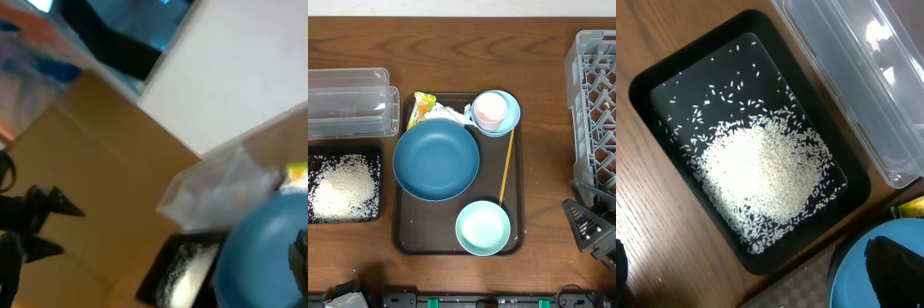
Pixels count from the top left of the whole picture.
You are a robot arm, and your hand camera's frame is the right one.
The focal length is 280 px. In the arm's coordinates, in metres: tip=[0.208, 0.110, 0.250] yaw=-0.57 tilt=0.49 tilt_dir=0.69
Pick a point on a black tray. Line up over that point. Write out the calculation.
Black tray: at (643, 81)
Going straight down, the gripper lands at: (709, 184)
Gap right in the image ≈ -0.080 m
Gap up in the image ≈ 0.121 m
Image right, in the arm's axes = (cos(yaw), sin(yaw)) = (cos(-0.57), sin(-0.57)) = (0.842, -0.540)
Image up, in the arm's axes = (-sin(yaw), cos(yaw)) = (0.540, 0.842)
Move = gap right × image right + gap up × image up = -0.080 × (0.842, -0.540) + 0.121 × (0.540, 0.842) = (-0.002, 0.145) m
Target = tip + move = (0.208, 0.110) + (-0.002, 0.145) = (0.206, 0.255) m
Distance to move = √((-0.002)² + 0.145²) = 0.145 m
Lined up to begin with (within 0.02 m)? 0.145 ≥ 0.02, so no
